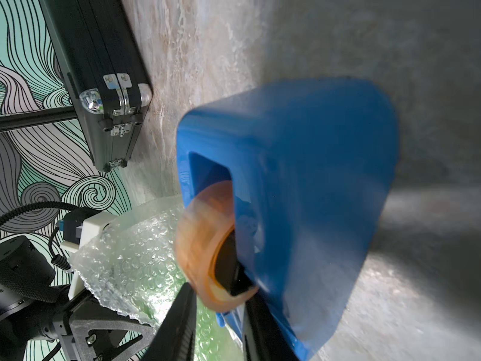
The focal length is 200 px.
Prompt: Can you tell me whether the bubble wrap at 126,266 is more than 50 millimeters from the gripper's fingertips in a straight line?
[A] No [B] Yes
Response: B

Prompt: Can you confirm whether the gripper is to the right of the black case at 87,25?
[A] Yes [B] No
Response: A

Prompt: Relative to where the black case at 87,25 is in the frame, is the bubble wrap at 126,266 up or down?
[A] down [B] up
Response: A

